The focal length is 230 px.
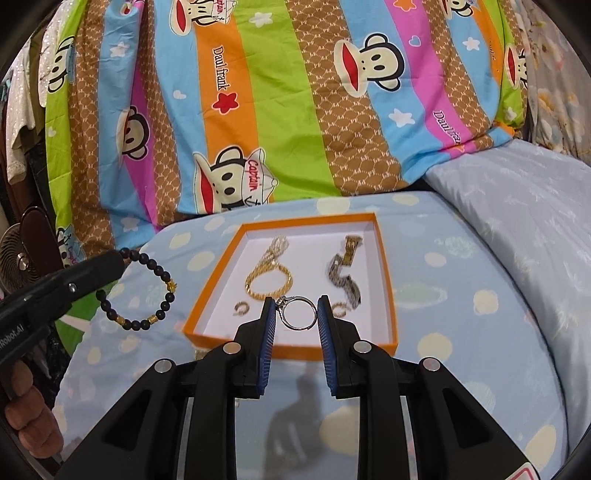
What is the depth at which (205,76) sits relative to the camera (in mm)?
446

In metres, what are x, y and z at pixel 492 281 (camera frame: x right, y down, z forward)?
(0.237, 0.040, 0.199)

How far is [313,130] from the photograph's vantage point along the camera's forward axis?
1.538 ft

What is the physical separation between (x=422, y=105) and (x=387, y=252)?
44.6 centimetres

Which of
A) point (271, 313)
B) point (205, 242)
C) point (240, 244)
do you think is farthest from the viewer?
point (205, 242)

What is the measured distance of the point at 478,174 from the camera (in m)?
0.329

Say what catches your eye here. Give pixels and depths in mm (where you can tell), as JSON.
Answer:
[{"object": "fan", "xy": [19, 266]}, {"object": "orange tray", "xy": [292, 342]}, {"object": "silver ring", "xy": [298, 312]}, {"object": "striped monkey-print quilt", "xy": [296, 111], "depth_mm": 471}, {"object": "light blue dotted bedsheet", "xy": [462, 303], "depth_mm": 195}, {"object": "gold bangle", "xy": [269, 283]}]

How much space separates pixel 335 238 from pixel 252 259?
126 mm

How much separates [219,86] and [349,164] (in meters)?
0.395

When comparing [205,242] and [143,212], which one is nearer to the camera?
[205,242]

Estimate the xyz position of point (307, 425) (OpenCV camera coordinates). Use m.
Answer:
(0.008, 0.143, 0.144)

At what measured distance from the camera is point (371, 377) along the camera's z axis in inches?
2.44

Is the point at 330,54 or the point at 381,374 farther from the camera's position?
the point at 330,54

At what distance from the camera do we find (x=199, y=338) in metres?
0.205

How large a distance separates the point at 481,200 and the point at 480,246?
8.5cm

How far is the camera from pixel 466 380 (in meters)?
0.133

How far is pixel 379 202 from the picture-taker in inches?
15.36

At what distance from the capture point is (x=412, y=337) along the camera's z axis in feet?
0.608
